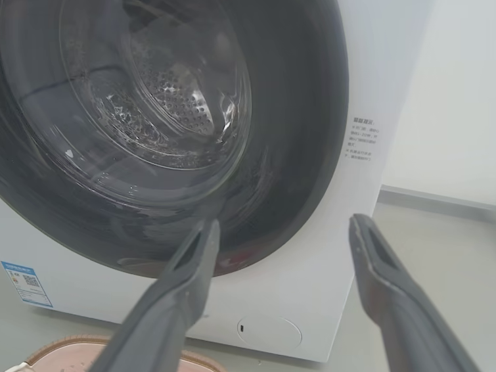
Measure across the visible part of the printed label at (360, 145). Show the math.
Real span ≈ 4.2 cm
Opposite edges: (356, 160), (367, 119)
Span in pixels = √((367 − 356)² + (160 − 119)²) = 42 px
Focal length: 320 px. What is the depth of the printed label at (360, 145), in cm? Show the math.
Distance from the camera = focal length × real span / span in pixels = 320 × 4.2 / 42 = 32.0 cm
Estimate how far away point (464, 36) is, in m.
0.732
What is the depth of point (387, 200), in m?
1.008
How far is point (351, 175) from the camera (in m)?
0.346
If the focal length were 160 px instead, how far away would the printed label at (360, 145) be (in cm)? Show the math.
Distance from the camera = focal length × real span / span in pixels = 160 × 4.2 / 42 = 16.0 cm
